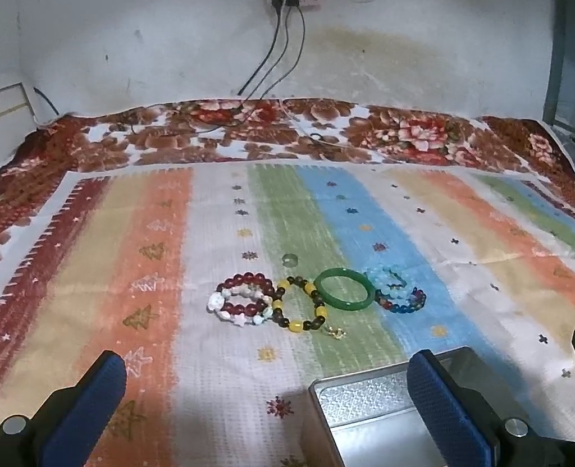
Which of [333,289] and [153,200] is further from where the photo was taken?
[153,200]

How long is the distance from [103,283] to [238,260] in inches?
7.10

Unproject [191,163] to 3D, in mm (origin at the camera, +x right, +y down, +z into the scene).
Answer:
(-220, -163, 764)

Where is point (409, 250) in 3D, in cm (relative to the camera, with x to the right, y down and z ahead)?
(18.3, 2.4, 49.6)

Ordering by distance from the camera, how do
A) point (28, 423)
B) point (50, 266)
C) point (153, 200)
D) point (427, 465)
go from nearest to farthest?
point (28, 423) → point (427, 465) → point (50, 266) → point (153, 200)

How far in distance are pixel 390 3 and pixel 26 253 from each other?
1.27m

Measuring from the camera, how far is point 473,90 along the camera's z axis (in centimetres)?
115.7

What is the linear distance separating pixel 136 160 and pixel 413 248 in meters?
0.66

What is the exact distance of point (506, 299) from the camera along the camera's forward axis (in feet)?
1.33

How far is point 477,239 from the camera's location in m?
0.54

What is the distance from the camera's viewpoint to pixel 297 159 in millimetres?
825

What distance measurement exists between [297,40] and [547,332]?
107.6cm

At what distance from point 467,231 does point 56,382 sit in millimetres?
646

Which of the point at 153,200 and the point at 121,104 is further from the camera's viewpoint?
the point at 121,104

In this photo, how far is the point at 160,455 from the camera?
20.4 centimetres

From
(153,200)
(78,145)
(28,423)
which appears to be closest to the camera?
(28,423)

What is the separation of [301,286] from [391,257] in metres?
0.15

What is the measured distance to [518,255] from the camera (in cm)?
50.7

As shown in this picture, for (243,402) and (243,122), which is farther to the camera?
(243,122)

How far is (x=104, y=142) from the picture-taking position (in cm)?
85.1

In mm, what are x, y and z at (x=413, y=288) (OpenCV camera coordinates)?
(163, 69, 420)

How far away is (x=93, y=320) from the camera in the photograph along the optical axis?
1.079 feet

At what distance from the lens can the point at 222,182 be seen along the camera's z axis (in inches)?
26.79
